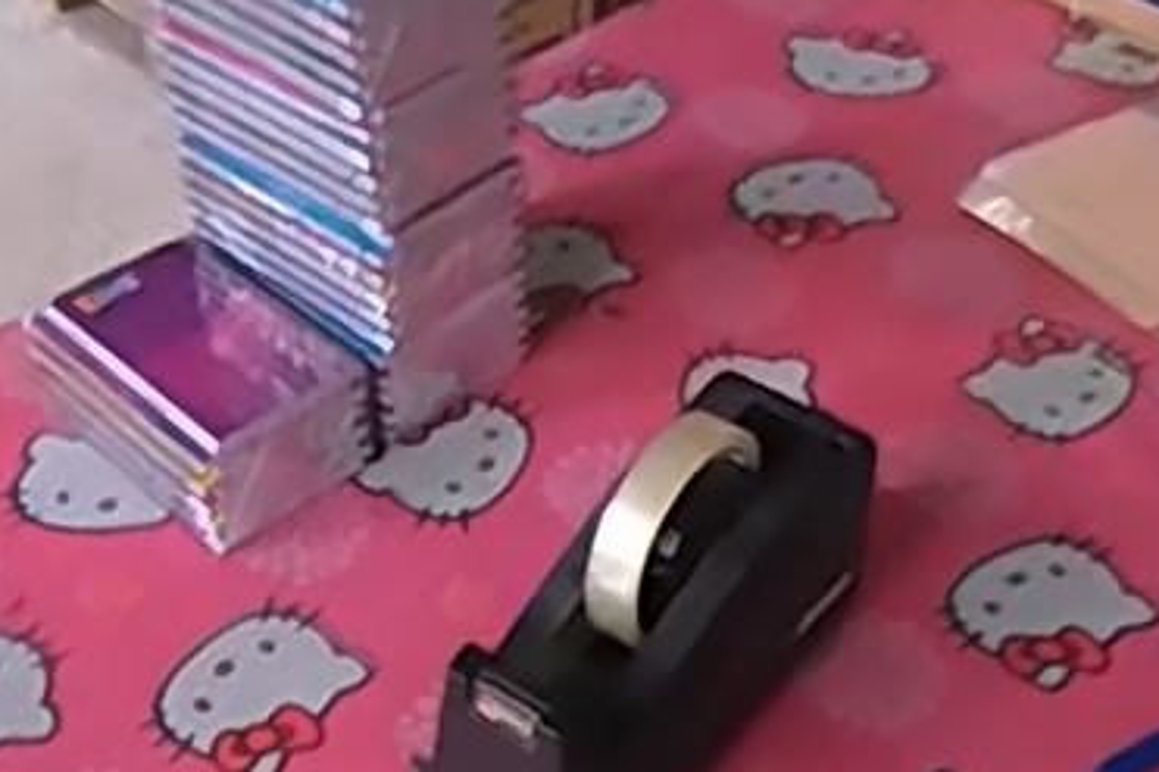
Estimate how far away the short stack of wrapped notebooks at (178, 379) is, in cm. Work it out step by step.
Edges: (88, 280), (328, 494)
Real span ≈ 14.5 cm
Apparent span = √((328 - 88)² + (494 - 280)²) = 322 px
Focal length ≈ 1830 px
Depth = focal length × real span / apparent span = 1830 × 14.5 / 322 = 82.4 cm
